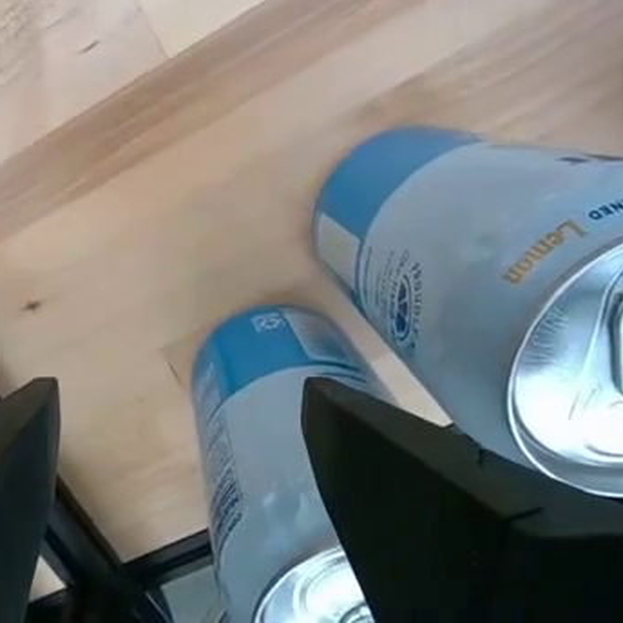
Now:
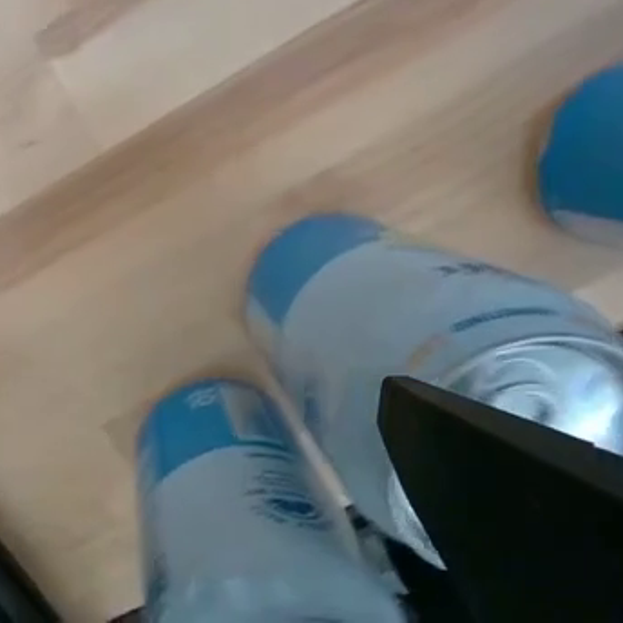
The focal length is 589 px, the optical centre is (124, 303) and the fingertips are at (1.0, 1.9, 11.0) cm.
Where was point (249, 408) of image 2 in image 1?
[316, 331]
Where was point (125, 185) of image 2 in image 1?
[193, 93]
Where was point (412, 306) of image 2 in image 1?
[533, 198]
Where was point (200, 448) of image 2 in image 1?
[267, 367]
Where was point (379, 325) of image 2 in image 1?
[492, 220]
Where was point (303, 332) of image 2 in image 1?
[392, 239]
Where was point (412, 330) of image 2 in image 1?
[535, 221]
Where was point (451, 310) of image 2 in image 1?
[586, 198]
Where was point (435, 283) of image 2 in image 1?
[562, 173]
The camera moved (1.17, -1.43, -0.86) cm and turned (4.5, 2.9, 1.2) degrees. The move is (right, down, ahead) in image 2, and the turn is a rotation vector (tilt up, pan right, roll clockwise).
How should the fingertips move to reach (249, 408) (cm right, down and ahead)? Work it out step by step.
In image 1: (316, 331)
Lens distortion: small
Corrected for the turn = (316, 331) rotated by (-4.5, -2.9, -1.2) degrees = (286, 373)
Disparity in x = 286 - 249 = 37 px
Pixels from centre = 286 - 124 = 162 px
Depth = (focal length * move right - pixels from centre * move ahead) / disparity = (589 * 1.17 - 162 * (-0.86)) / 37 = (689.13 - (-139.32)) / 37 = 828.45 / 37 = 22.4 cm
Right of the camera = (x - centre x) * depth / focal length = (249 - 124) * 22.4 / 589 = 4.8 cm
Down from the camera = (y - centre y) * depth / focal length = (408 - 303) * 22.4 / 589 = 4.0 cm
Offset = (right, down, depth) - fingertips = (4.8, 4.0, 22.4) - (1.0, 1.9, 11.0) = (3.8, 2.1, 11.4) cm
Between the fingers? no
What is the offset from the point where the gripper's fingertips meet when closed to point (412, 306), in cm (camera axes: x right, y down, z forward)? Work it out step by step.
In image 1: (533, 198)
Lens distortion: small
Corrected for the turn = (533, 198) rotated by (-4.5, -2.9, -1.2) degrees = (484, 240)
Disparity in x = 484 - 412 = 72 px
Pixels from centre = 484 - 124 = 360 px
Depth = (focal length * move right - pixels from centre * move ahead) / disparity = (589 * 1.17 - 360 * (-0.86)) / 72 = (689.13 - (-309.6)) / 72 = 998.73 / 72 = 13.9 cm
Right of the camera = (x - centre x) * depth / focal length = (412 - 124) * 13.9 / 589 = 6.8 cm
Down from the camera = (y - centre y) * depth / focal length = (306 - 303) * 13.9 / 589 = 0.1 cm
Offset = (right, down, depth) - fingertips = (6.8, 0.1, 13.9) - (1.0, 1.9, 11.0) = (5.8, -1.8, 2.9) cm
Between the fingers? no
